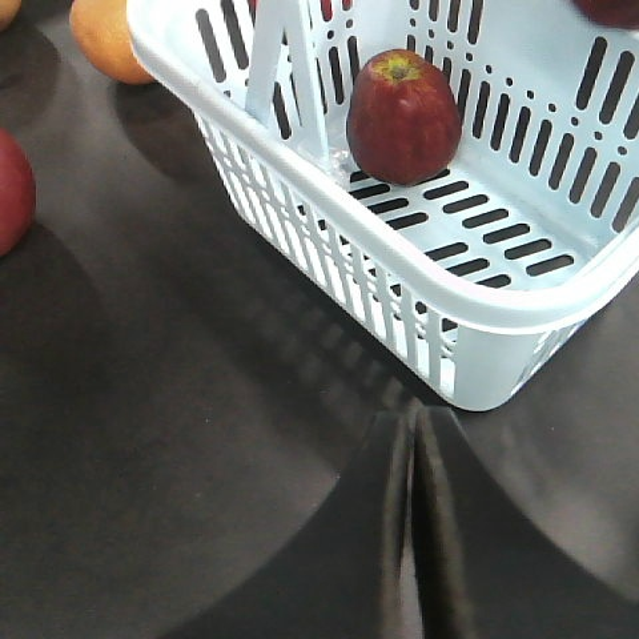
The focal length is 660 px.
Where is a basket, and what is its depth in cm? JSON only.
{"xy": [602, 132], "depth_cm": 37.0}
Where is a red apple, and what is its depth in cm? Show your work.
Position in the image: (404, 123)
Endpoints: (392, 181), (419, 54)
Size in the image = sqrt((419 - 392)^2 + (181 - 54)^2) = 130 px
True size: about 7.8 cm
Distance = focal length * true size / size in the image = 660 * 7.8 / 130 = 39.6 cm
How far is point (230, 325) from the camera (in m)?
0.391
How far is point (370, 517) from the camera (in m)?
0.082
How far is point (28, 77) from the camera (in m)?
0.514
